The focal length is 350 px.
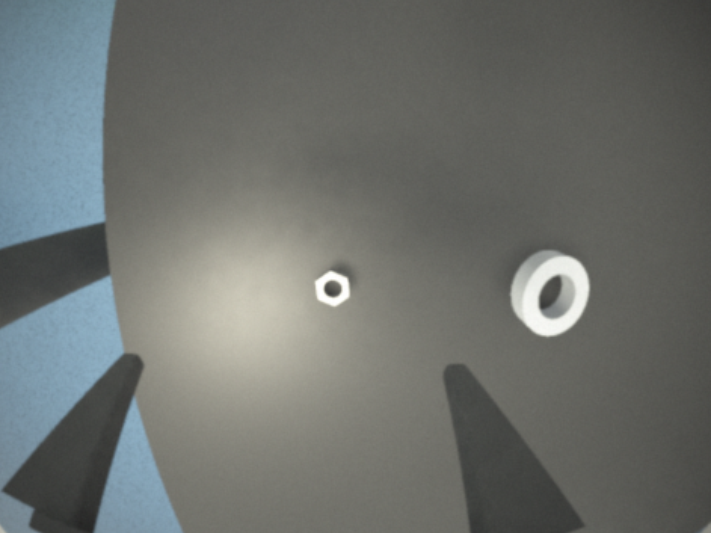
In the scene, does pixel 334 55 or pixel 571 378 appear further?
pixel 571 378

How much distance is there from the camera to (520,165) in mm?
205

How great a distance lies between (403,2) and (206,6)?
13.4 centimetres

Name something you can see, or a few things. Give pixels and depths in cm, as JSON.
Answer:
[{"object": "nut", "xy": [326, 293], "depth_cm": 22.0}]

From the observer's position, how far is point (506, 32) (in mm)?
182

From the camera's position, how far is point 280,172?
20.6 centimetres

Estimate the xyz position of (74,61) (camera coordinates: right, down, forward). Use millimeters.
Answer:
(-921, -710, 742)

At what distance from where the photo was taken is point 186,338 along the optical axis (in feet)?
0.77

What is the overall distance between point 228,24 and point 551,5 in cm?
23.0

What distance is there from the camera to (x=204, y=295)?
22.6 cm

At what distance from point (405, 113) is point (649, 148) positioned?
0.683 ft

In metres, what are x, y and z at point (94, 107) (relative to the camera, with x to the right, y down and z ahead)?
(-0.811, -0.514, 0.792)

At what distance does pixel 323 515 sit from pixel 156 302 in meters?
0.26

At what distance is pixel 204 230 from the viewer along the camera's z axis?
21.5 centimetres

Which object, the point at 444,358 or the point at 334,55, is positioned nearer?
the point at 334,55

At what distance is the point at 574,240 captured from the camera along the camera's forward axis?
0.711 ft

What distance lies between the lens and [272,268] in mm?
222
